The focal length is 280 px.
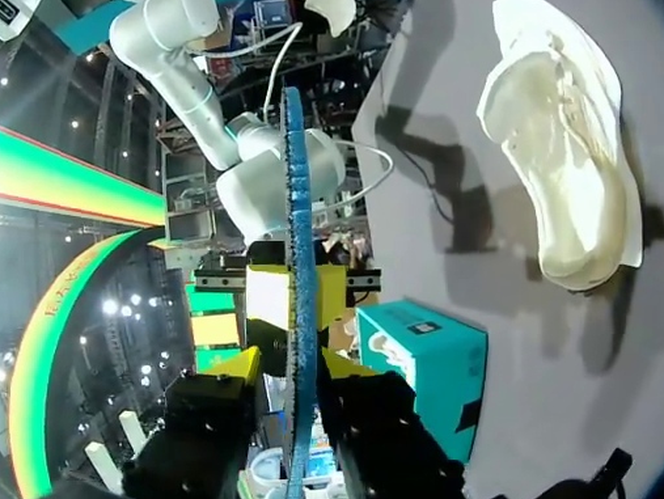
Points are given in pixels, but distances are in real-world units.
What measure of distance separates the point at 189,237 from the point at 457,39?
2.480m

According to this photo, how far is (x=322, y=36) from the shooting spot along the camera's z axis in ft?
11.108

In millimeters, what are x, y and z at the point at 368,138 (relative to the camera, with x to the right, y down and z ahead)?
(122, -353, 831)

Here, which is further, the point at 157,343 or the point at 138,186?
the point at 157,343

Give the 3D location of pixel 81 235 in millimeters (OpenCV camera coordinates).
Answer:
(-4762, -283, 3702)

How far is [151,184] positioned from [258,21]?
425.6cm

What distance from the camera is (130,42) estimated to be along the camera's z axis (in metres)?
0.254

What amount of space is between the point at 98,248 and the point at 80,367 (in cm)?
236.2

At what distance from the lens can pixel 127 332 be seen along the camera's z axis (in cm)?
449.7

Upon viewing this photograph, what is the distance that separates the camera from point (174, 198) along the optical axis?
7.330ft

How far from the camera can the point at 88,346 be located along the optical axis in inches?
134.73

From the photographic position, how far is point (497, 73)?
0.114m

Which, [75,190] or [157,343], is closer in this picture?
[75,190]

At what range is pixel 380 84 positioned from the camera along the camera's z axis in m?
0.638

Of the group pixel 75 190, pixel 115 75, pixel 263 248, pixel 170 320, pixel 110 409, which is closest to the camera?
pixel 263 248

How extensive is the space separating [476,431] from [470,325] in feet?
0.701

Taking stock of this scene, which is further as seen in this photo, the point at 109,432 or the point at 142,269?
the point at 142,269

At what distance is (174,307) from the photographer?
6084 mm

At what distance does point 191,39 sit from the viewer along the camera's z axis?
31.2 cm

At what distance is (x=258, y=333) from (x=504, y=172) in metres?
0.355

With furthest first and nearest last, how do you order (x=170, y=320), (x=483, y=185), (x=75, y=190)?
(x=170, y=320) → (x=75, y=190) → (x=483, y=185)

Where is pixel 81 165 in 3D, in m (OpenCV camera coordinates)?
(-4.125, -1.435, 3.051)

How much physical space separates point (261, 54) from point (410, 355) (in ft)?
15.748
